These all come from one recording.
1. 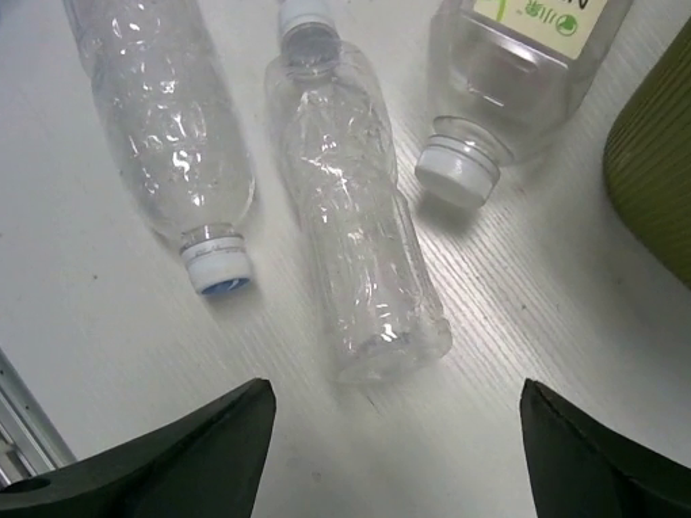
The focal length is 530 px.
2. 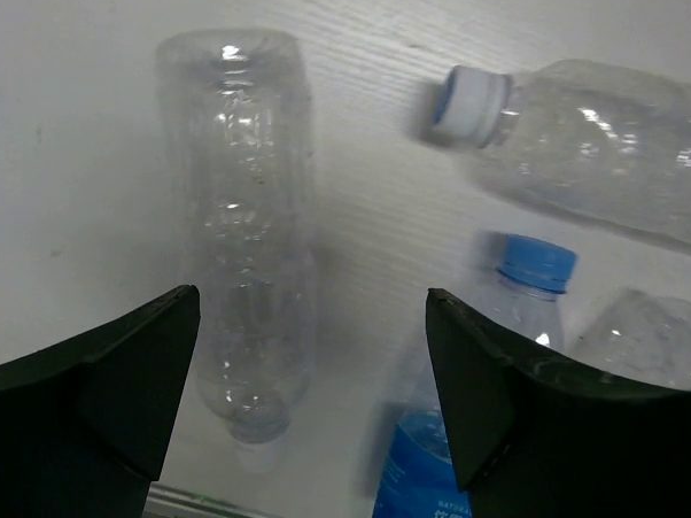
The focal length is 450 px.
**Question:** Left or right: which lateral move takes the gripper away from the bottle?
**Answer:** left

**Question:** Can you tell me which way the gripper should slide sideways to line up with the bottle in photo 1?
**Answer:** left

